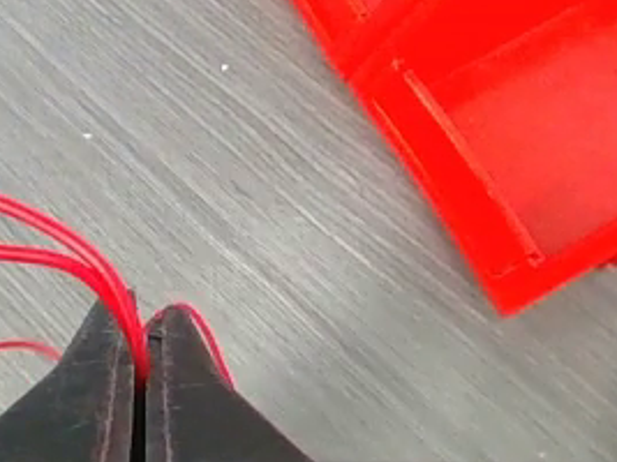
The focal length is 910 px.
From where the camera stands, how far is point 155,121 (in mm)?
418

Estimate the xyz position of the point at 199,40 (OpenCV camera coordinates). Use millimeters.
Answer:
(-52, -92, 431)

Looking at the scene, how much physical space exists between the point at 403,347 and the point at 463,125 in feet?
0.340

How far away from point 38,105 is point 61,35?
38 mm

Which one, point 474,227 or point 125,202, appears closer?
point 474,227

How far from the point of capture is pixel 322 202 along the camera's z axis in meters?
0.409

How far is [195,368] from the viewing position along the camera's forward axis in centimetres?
11.2

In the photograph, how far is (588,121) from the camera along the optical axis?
0.421m

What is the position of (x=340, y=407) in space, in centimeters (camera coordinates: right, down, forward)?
(1.2, 7.3, 38.2)

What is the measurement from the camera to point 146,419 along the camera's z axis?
9.6 cm

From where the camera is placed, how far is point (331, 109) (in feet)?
1.384

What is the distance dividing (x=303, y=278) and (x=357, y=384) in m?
0.050

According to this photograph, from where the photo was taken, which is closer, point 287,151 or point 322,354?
point 322,354

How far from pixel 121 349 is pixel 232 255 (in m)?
0.283

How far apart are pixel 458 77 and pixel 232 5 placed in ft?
0.366

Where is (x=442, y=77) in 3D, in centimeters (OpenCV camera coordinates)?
(5.9, -7.0, 42.3)

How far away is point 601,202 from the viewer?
0.410 m

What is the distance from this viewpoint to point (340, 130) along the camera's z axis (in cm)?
41.9

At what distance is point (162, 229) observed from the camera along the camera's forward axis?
40.3 cm

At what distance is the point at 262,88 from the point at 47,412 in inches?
13.47
